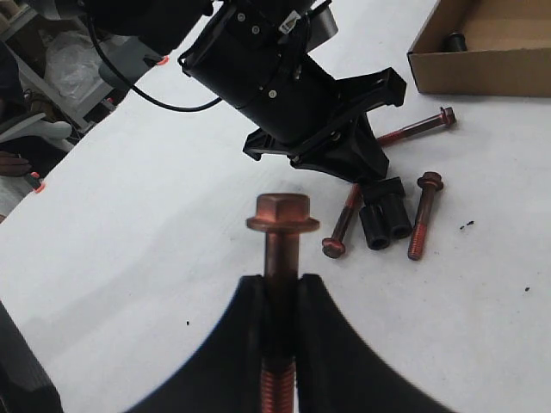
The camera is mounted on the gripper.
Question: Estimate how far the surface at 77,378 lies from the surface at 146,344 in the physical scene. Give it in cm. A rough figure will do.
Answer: 8 cm

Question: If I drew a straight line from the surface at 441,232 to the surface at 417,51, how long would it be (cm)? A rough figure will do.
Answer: 18 cm

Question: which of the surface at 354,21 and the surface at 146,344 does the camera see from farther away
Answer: The surface at 354,21

